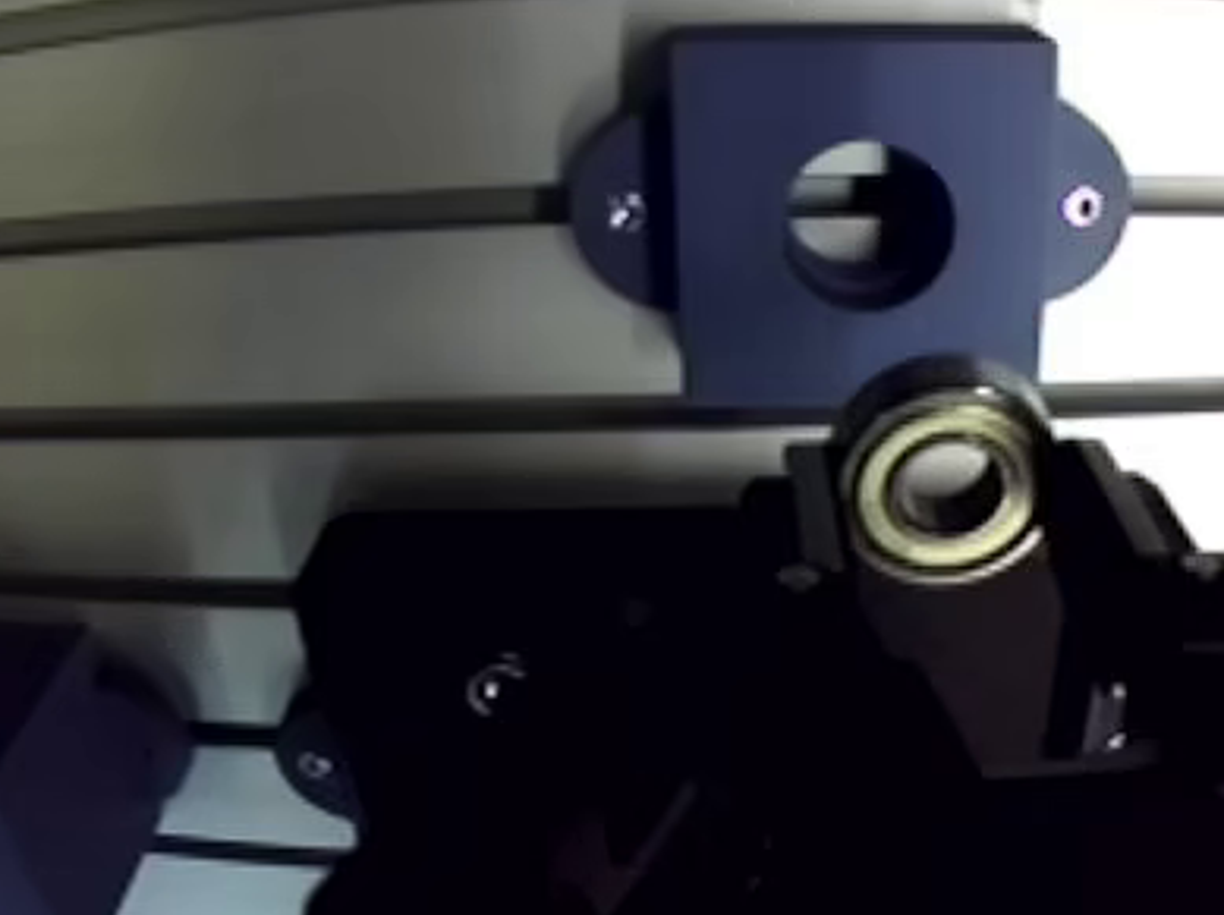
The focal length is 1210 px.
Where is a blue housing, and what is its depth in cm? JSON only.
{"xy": [857, 80], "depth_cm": 22.4}
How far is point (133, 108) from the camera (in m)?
0.243
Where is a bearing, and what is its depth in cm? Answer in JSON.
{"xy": [951, 473], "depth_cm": 18.0}
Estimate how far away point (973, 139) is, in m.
0.228
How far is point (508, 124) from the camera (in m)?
0.249
